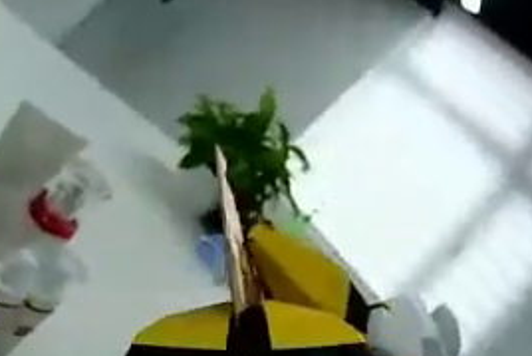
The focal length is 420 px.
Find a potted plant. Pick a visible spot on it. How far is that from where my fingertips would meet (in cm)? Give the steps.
Where the fingertips would meet: pixel (227, 286), depth ≈ 12.4 cm
Potted plant: pixel (259, 150), depth ≈ 111.6 cm
Forward = object depth - fingertip depth = 111.6 - 12.4 = 99.2 cm
Right of the fingertips ≈ 6.5 cm
Down from the fingertips ≈ 1.8 cm
Total distance = √(forward² + right² + down²) = √(99.2² + 6.5² + 1.8²) = 99.4 cm
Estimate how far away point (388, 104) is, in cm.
248.0
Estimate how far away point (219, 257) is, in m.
0.87
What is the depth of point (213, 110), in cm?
118.5
